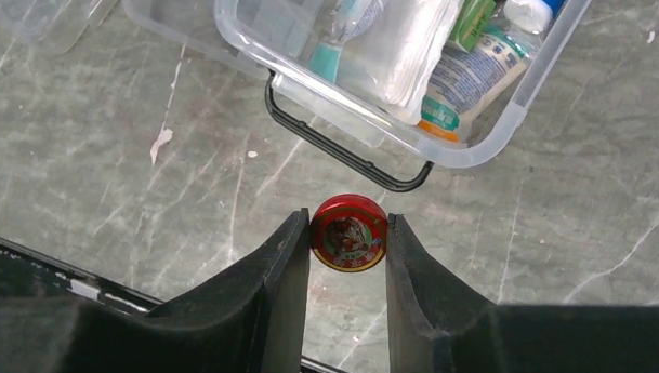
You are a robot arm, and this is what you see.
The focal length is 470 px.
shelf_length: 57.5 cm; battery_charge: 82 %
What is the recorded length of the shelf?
The recorded length of the shelf is 57.5 cm.
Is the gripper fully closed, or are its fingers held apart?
Partly open, fingers apart
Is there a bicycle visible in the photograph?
No, there is not.
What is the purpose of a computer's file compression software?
File compression software reduces the size of files so that they take up less storage space and can be transferred more quickly.
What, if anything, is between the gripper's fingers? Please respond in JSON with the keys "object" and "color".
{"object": "small round tin", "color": "red"}
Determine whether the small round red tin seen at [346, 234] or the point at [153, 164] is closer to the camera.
the small round red tin seen at [346, 234]
